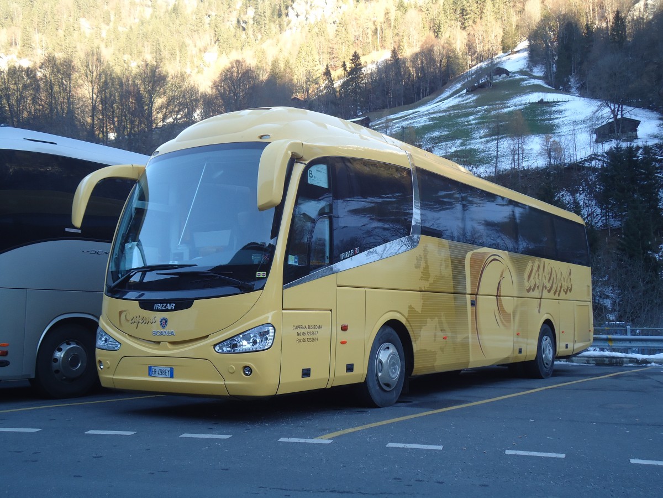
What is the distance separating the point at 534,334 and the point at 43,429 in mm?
10099

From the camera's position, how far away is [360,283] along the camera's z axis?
8.58 m

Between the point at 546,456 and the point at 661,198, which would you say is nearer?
the point at 546,456

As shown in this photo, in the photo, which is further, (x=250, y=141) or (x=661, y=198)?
(x=661, y=198)

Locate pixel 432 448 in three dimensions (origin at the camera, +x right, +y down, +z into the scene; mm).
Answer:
(890, 1758, 6188)

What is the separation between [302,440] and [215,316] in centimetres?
163

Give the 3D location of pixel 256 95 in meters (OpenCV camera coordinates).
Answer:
(-7.80, -15.97, 73.00)

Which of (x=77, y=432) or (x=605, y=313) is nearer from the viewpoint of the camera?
(x=77, y=432)

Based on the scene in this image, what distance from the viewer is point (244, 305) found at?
7.21 meters

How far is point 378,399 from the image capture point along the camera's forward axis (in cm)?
883

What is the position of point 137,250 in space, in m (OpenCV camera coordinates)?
(-2.20, 0.02, 7.98)

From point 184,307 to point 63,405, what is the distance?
9.08 feet

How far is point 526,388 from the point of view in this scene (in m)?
12.5

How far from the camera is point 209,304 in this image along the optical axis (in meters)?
7.30

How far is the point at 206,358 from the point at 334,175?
2677mm

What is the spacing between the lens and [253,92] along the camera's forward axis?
72.8m

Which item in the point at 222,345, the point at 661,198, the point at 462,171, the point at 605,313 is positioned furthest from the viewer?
the point at 661,198

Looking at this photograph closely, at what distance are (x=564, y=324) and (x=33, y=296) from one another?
11588 mm

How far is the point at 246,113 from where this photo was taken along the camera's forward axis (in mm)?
8977

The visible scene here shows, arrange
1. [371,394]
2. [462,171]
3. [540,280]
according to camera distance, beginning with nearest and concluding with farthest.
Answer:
[371,394] < [462,171] < [540,280]

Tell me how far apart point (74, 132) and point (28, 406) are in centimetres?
4205

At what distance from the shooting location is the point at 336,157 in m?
8.48

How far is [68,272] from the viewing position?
9.96 metres
